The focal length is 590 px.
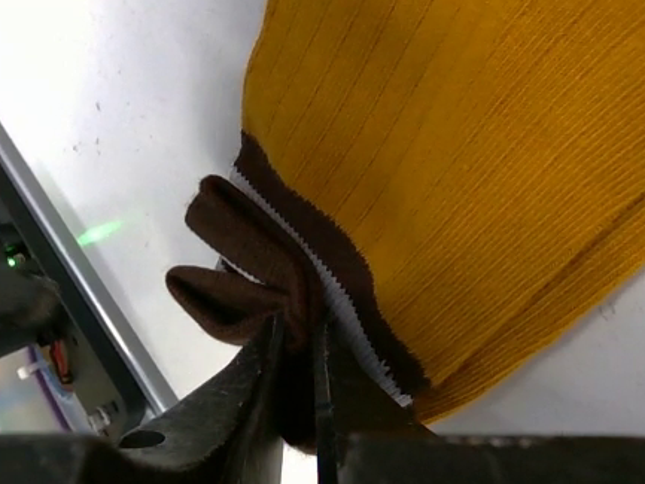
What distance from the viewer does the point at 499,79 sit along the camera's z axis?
0.304ft

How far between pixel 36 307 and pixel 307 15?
0.236m

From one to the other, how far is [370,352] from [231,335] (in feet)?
0.143

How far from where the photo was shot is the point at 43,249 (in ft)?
0.981

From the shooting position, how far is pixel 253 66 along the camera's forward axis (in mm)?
131

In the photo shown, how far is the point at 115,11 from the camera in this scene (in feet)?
0.598

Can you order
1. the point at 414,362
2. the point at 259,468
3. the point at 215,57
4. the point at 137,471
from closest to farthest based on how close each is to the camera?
1. the point at 137,471
2. the point at 259,468
3. the point at 414,362
4. the point at 215,57

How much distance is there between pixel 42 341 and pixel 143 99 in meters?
0.186

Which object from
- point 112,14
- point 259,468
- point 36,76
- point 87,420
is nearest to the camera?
point 259,468

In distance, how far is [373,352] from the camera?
130 millimetres

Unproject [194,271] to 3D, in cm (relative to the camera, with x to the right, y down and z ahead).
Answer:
(-3.7, 0.9, 16.9)

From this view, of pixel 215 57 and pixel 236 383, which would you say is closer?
pixel 236 383

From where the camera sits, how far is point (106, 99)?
206 millimetres

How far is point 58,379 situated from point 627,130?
1.178 ft

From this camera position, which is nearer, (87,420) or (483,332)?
(483,332)

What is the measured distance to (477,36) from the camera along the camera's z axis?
94 mm

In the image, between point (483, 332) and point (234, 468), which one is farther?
point (483, 332)

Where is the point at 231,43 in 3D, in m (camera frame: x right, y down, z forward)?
(-0.023, -0.049, 0.147)

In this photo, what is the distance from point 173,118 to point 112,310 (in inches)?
5.19

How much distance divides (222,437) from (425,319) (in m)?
0.055

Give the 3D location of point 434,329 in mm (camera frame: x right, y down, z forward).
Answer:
(22, 17, 115)

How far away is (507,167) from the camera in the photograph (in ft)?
0.313

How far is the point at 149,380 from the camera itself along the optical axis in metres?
0.267
